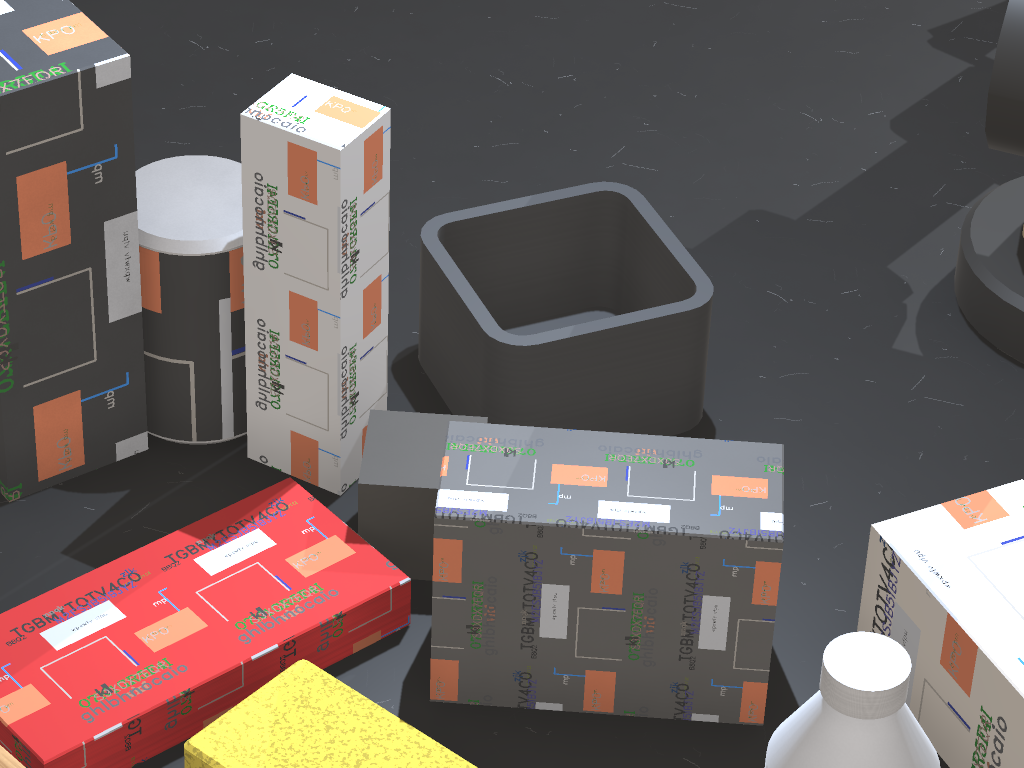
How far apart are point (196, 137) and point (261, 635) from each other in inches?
16.10

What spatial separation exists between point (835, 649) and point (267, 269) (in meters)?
0.357

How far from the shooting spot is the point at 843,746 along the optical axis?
1.079 meters

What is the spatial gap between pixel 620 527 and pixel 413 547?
0.454 feet

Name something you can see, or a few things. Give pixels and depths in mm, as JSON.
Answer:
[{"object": "bin", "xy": [558, 286], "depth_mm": 1480}]

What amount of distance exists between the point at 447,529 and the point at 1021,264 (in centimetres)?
38.2

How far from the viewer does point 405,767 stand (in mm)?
1209

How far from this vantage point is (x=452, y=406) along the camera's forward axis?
1430 millimetres

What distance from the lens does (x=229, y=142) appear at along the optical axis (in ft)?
5.260

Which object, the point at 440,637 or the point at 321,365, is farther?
the point at 321,365

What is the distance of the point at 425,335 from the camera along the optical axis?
1.444m

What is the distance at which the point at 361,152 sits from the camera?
1290 millimetres

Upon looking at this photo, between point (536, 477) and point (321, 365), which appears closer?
point (536, 477)

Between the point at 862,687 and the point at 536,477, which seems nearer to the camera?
the point at 862,687

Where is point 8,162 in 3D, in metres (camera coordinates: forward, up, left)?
(1.272, 0.089, 0.202)

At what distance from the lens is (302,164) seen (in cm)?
128.9

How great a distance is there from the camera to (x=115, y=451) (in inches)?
54.81

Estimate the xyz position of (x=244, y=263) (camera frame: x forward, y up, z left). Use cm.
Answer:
(133.7, 5.1, 11.3)
